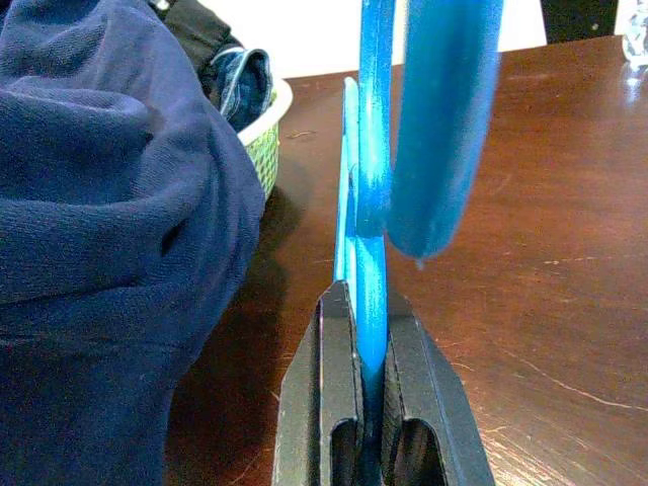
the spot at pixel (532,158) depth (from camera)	0.313 metres
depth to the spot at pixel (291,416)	0.068 metres
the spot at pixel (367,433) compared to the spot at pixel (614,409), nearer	the spot at pixel (367,433)
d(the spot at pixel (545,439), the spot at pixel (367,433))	0.122 metres
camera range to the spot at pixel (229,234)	0.174 metres
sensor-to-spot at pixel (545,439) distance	0.159 metres
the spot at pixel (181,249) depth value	0.140 metres
